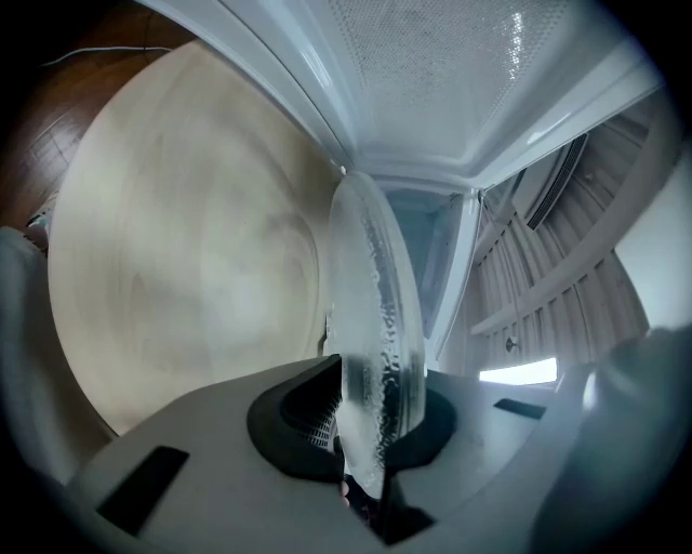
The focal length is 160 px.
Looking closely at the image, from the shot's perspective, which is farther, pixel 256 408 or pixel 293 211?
pixel 293 211

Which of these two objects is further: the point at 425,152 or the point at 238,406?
the point at 425,152

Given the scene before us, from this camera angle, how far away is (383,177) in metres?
0.248

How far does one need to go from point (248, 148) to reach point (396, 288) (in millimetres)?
147

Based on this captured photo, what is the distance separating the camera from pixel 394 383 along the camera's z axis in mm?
66

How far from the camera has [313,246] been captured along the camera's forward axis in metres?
0.230

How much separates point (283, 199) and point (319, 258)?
0.120m

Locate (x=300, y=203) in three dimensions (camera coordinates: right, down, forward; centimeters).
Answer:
(-5.1, -8.7, 18.0)

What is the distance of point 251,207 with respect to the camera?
0.389 feet

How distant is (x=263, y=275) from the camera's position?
14.8 cm

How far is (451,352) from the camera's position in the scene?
8.472ft

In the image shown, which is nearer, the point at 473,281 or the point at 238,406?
the point at 238,406

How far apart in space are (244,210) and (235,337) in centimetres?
10.8

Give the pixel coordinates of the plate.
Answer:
(372, 324)

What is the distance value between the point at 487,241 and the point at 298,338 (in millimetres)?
4196

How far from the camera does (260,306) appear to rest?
0.150 meters

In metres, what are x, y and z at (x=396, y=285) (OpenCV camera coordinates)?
(0.025, 0.004, 0.074)

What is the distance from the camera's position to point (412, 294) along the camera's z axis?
0.072 m
